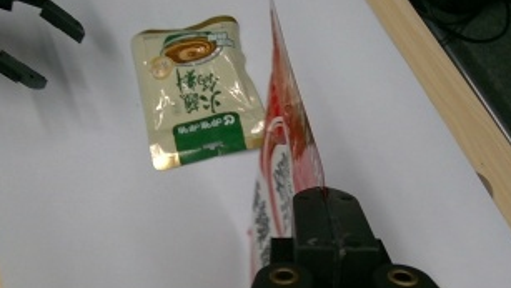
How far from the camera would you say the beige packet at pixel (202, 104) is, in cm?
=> 40.9 cm
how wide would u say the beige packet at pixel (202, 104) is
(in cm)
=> 12.4 cm
